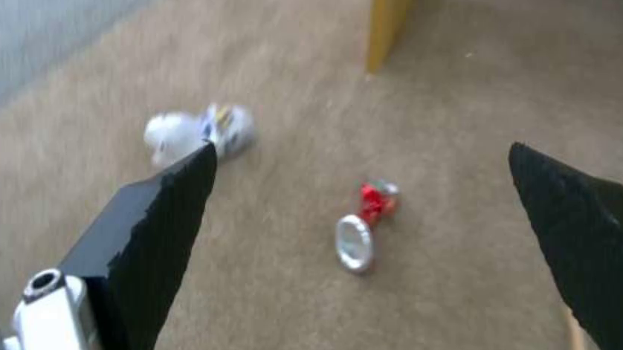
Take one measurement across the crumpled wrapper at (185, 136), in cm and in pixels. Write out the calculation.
Physical size ~ 15.3 cm
Opposite edges: (145, 142), (254, 126)
Apparent size = sqrt((254 - 145)**2 + (142 - 126)**2) = 110 px
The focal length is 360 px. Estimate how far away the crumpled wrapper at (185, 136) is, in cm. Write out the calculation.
Depth = focal length * physical size / apparent size = 360 * 15.3 / 110 = 50.1 cm
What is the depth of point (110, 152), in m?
0.545
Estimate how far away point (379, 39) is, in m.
0.659
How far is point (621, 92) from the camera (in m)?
0.677
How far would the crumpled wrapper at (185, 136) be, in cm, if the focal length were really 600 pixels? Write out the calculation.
Depth = focal length * physical size / apparent size = 600 * 15.3 / 110 = 83.5 cm
